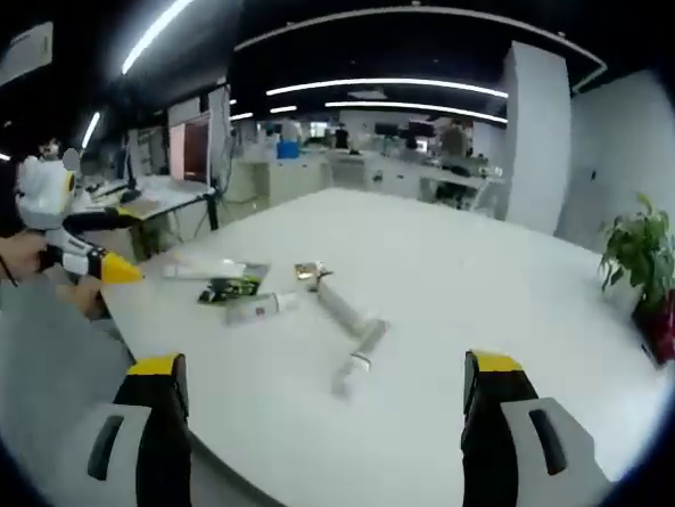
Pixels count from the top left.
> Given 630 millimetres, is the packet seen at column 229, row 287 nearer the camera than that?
Yes.
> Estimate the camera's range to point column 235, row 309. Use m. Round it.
Looks like 0.35 metres.
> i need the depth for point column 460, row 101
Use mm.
Point column 460, row 101 sits about 3708 millimetres away.
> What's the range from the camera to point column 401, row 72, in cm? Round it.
It's roughly 342 centimetres from the lens.
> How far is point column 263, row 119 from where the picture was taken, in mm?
Maybe 4488 millimetres.
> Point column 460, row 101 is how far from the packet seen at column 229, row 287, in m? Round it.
The distance is about 5.27 metres.
